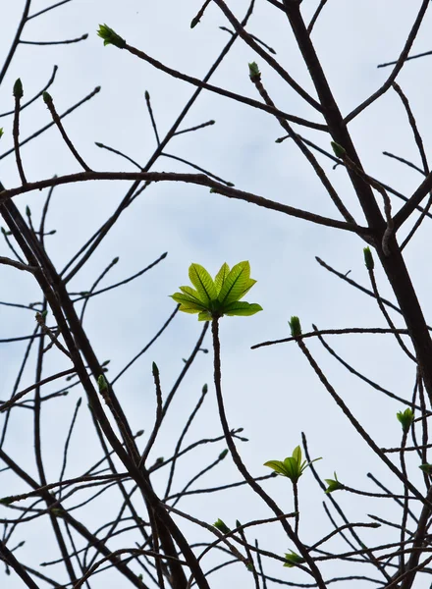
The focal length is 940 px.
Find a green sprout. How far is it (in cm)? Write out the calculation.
Position in the image: (217, 293)
Edge pixels: (171, 297), (252, 286)
Size in the image = √((252 - 171)² + (297 - 286)²) = 82 px
Physical size ≈ 12.0 cm
Distance = focal length × physical size / size in the image = 940 × 12.0 / 82 = 137.6 cm
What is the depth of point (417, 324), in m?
1.369
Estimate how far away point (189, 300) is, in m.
1.377
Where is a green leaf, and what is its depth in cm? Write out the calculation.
Position in the image: (291, 465)
Edge pixels: (264, 465), (320, 459)
Size in the image = √((320 - 264)² + (465 - 459)²) = 56 px
Physical size ≈ 8.4 cm
Distance = focal length × physical size / size in the image = 940 × 8.4 / 56 = 141.0 cm
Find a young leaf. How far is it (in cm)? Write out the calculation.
Position in the image: (236, 284)
Edge pixels: (223, 304), (247, 262)
Size in the image = √((247 - 223)² + (304 - 262)²) = 48 px
Physical size ≈ 7.1 cm
Distance = focal length × physical size / size in the image = 940 × 7.1 / 48 = 139.0 cm
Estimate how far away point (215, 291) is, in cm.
136.5
